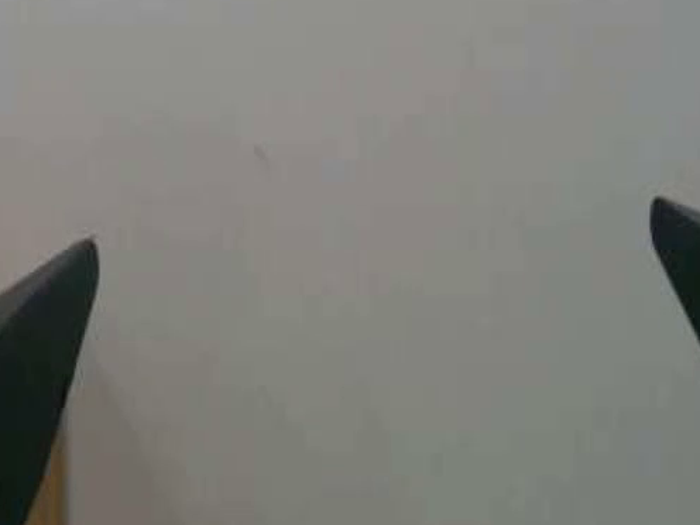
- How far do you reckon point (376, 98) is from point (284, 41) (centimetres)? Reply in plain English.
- It's about 8.8 centimetres.
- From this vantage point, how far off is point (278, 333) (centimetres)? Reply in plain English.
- I'd estimate 61.3 centimetres.
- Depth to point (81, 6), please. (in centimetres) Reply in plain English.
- 57.9 centimetres.
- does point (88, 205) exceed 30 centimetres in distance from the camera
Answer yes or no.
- Yes
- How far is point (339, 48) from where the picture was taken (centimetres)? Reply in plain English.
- 59.1 centimetres, roughly.
